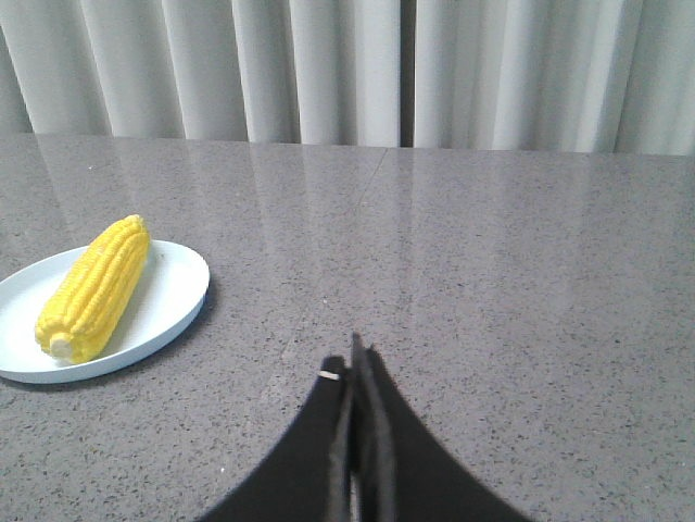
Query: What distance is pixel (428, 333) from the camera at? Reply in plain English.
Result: Close to 40.8cm.
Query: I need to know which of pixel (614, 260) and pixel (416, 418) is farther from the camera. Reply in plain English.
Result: I think pixel (614, 260).
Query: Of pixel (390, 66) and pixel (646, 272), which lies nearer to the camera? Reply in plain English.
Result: I'd say pixel (646, 272).
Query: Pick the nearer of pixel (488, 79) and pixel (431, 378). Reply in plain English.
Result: Pixel (431, 378).
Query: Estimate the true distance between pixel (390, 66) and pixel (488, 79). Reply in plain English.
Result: Roughly 13.5cm.
